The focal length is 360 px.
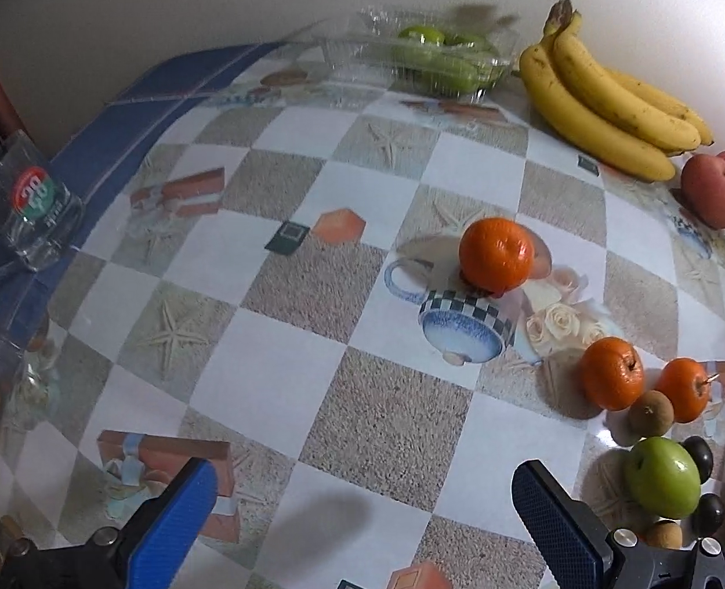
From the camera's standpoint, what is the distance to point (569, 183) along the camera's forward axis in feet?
0.75

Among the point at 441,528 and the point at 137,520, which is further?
the point at 441,528

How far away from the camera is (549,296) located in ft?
0.61

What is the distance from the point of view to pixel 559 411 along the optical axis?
0.505 ft

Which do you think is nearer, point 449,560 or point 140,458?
point 449,560

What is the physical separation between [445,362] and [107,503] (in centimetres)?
20.6

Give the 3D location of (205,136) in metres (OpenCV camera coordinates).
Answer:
(-0.137, -0.147, 0.276)

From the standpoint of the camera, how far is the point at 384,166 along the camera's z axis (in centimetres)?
23.9

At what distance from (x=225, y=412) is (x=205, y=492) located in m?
0.08

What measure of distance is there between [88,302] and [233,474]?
0.569 ft

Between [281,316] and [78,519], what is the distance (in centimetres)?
18.3

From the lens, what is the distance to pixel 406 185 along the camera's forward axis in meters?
0.23

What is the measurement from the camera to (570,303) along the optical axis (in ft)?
0.60

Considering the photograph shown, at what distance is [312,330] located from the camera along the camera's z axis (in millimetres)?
183

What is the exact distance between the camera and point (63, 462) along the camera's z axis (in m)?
0.15

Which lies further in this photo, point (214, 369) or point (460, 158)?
point (460, 158)

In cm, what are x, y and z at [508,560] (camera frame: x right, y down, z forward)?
(6.9, 11.9, 11.9)

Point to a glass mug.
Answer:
(28, 209)
